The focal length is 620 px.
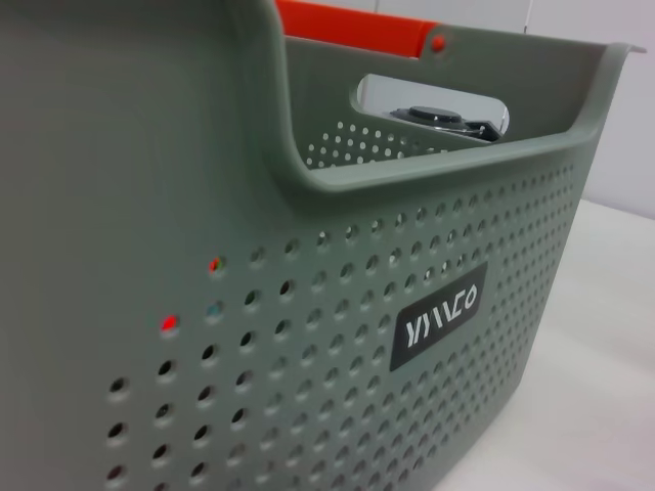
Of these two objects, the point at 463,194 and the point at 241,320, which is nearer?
the point at 241,320

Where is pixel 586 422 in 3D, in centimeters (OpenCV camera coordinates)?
(14.6, 9.6, 34.7)

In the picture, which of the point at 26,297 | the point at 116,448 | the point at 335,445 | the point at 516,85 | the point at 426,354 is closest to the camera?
the point at 26,297

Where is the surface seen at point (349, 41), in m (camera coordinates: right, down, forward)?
(0.019, -0.140, 0.420)

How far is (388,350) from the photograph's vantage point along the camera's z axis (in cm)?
18.3

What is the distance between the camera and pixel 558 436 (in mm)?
331

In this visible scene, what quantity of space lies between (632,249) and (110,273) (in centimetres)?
66.8

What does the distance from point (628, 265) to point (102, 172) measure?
61.3 centimetres

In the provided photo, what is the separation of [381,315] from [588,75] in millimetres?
223

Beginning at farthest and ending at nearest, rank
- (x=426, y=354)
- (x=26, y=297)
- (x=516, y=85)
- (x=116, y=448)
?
1. (x=516, y=85)
2. (x=426, y=354)
3. (x=116, y=448)
4. (x=26, y=297)

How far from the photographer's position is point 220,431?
0.455 feet

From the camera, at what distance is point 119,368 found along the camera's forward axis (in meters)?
0.112

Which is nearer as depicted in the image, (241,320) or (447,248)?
(241,320)

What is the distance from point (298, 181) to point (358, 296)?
5.1cm

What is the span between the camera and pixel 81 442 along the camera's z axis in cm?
11.1

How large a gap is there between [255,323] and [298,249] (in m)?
0.019

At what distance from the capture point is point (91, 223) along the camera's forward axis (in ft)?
0.320

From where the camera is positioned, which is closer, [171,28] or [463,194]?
[171,28]

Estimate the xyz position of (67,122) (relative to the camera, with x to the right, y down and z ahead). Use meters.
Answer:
(-0.036, -0.018, 0.088)

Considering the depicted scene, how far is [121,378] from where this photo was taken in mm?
116

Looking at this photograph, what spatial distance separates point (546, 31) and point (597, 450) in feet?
2.270

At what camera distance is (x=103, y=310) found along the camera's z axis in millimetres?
105

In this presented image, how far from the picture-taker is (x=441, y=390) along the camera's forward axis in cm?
22.5
